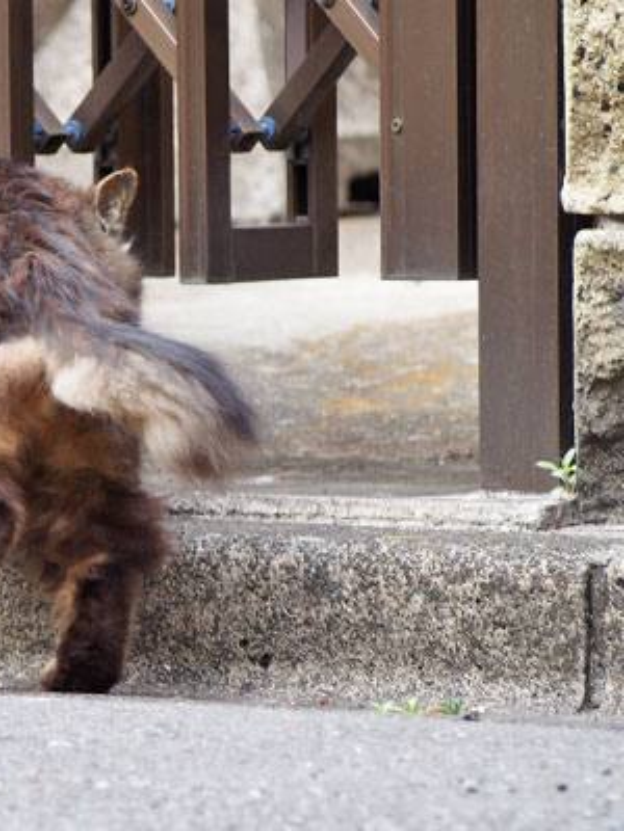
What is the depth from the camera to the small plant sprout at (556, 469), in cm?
744.9
